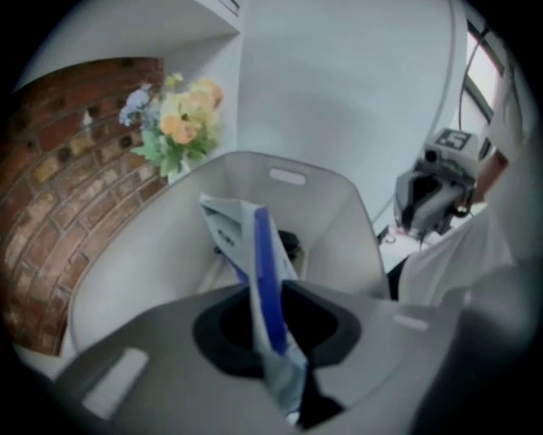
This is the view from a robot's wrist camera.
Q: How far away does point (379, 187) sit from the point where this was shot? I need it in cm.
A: 49.9 centimetres.
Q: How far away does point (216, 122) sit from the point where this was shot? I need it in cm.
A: 21.1 centimetres.
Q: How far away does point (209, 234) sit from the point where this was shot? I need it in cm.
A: 26.0 centimetres.
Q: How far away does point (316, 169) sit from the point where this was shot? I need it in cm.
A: 23.9 centimetres.
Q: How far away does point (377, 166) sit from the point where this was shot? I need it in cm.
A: 45.2 centimetres.
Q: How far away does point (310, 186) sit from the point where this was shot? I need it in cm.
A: 26.3 centimetres.
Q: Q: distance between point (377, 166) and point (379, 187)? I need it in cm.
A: 10.5 centimetres.
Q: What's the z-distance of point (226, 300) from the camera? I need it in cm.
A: 6.4 centimetres.
